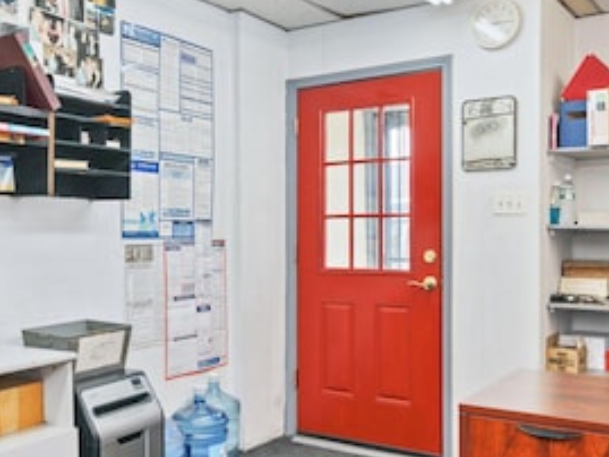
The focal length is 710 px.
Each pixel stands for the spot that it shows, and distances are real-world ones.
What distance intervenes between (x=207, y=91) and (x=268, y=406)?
196 centimetres

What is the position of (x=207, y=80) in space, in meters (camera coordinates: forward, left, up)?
(4.10, 0.56, 0.86)

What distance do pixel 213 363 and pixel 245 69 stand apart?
5.76ft

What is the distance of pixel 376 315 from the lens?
4.29m

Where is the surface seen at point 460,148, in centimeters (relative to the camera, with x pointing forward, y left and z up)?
(402, -88, 46)

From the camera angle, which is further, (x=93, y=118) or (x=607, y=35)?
(x=607, y=35)

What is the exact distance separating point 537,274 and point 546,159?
625 millimetres

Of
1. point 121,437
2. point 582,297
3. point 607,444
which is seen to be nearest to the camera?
point 607,444

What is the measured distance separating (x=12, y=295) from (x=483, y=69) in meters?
2.67

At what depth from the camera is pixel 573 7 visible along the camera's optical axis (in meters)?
4.11

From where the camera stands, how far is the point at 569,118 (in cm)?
382

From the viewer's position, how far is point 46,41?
10.5 ft

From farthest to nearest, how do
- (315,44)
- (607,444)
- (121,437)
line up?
(315,44) → (121,437) → (607,444)

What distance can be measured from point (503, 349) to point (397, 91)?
1604 mm

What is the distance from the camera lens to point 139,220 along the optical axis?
12.0ft

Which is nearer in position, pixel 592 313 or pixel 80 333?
pixel 80 333

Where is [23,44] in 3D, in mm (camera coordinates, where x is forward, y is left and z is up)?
(2905, 1146, 755)

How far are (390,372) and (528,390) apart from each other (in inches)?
79.0

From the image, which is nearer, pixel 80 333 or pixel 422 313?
pixel 80 333

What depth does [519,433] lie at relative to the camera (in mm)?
1988

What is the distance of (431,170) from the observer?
13.6 ft

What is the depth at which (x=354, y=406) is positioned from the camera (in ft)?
14.3

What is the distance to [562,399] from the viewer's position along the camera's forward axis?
2.14 metres
